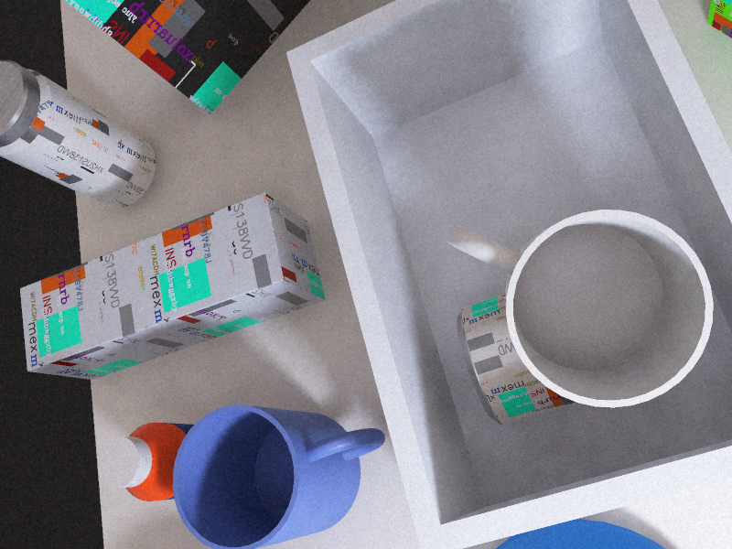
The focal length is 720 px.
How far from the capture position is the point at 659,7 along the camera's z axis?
37.0cm

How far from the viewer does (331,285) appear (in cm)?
53.1

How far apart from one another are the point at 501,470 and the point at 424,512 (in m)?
0.120

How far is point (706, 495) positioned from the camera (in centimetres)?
41.9

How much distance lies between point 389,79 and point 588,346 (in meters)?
0.218

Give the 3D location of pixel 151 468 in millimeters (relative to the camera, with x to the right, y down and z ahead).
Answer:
(-131, 119, 441)

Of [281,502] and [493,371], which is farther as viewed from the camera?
[281,502]

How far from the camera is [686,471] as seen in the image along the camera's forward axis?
31.9cm

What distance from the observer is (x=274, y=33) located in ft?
1.940

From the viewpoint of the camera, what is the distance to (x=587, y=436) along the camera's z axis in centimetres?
44.5

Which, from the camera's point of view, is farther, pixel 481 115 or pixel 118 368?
pixel 118 368

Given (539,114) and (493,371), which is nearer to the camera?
(493,371)

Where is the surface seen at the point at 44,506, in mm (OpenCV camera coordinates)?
(-700, 505, 1568)

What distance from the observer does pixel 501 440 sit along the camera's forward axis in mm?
462

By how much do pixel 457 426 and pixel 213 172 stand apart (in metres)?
0.287

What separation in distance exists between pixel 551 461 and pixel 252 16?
39.5cm

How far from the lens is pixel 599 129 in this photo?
485mm
